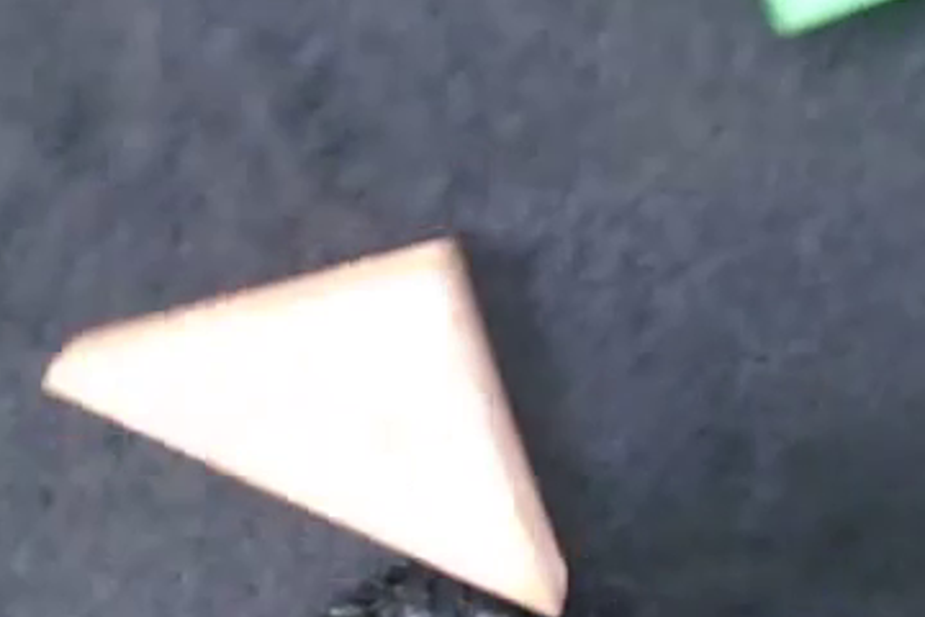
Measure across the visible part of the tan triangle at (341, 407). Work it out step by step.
Real span ≈ 2.4 cm
Opposite edges: (297, 505), (415, 245)
Span in the image = √((415 - 297)² + (505 - 245)²) = 286 px
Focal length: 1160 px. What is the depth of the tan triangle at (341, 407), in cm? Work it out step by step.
Depth = focal length × real span / span in the image = 1160 × 2.4 / 286 = 9.7 cm
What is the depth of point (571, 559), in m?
0.108
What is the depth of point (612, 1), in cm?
8.4
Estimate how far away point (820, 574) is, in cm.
10.6
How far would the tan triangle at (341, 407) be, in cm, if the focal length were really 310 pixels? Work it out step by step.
Depth = focal length × real span / span in the image = 310 × 2.4 / 286 = 2.6 cm
